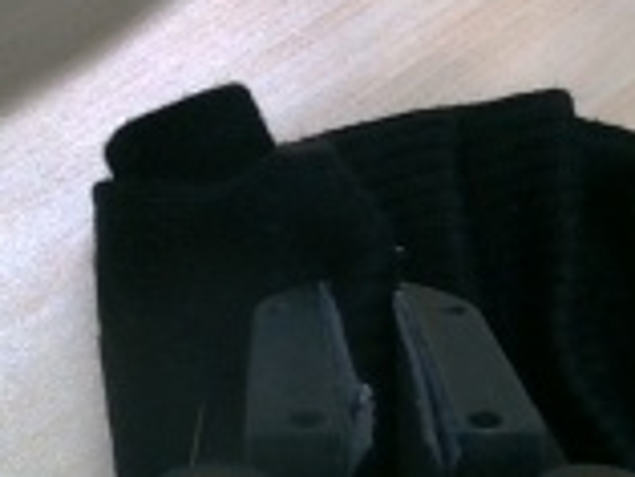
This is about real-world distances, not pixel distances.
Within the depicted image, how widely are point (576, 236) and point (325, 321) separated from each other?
0.05 m

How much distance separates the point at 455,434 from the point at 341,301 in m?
0.03

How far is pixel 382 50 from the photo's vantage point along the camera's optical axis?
0.552ft

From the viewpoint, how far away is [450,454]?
0.247ft

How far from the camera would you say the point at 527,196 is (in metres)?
0.13

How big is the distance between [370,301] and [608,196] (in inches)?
1.92

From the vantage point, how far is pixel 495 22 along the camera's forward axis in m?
0.18

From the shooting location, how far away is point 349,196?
0.10m

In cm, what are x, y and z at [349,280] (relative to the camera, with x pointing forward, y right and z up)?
(9.6, 0.3, -0.5)

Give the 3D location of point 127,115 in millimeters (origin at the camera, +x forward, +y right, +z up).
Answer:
(152, -33, 21)

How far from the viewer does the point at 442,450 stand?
77 millimetres

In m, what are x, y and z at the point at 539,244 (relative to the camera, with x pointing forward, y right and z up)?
(0.123, 0.031, -0.001)

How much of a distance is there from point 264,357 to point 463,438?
0.071 feet

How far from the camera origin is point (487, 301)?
0.12m

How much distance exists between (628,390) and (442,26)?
0.08 metres

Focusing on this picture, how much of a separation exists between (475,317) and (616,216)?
4.3 cm

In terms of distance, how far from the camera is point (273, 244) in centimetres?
9.5

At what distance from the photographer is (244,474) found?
7.1 centimetres
